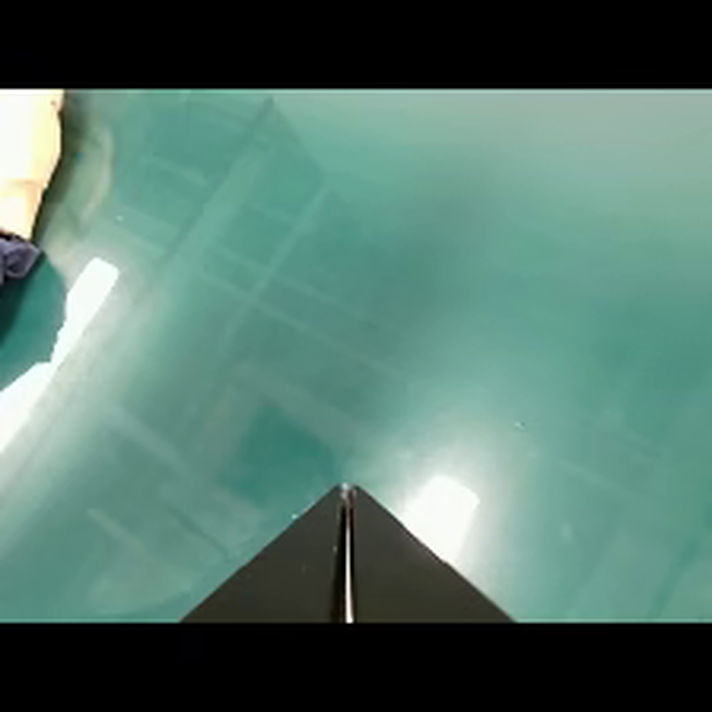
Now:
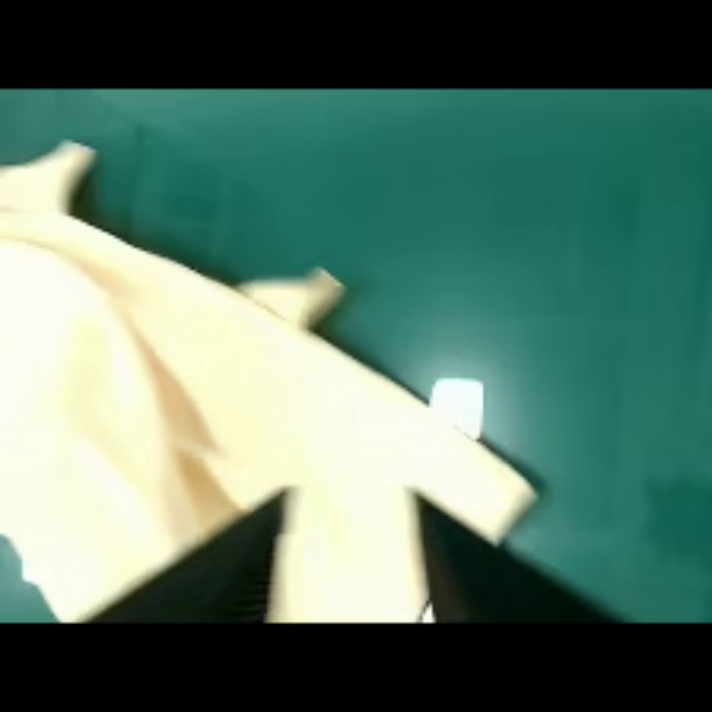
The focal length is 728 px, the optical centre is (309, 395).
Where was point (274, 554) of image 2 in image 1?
on the gripper
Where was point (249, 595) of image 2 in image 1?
on the gripper
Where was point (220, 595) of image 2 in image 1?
on the gripper
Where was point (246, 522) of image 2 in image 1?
on the gripper
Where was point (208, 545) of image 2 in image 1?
on the gripper
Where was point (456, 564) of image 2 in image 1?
on the gripper
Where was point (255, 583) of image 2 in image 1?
on the gripper
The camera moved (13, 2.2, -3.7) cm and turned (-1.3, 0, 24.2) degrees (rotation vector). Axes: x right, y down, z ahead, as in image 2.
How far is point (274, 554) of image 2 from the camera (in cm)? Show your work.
Match in image 1: it moves with the camera, so can't triangulate
Depth: about 15.4 cm
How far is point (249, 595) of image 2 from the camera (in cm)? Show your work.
Match in image 1: it moves with the camera, so can't triangulate
Depth: about 13.3 cm
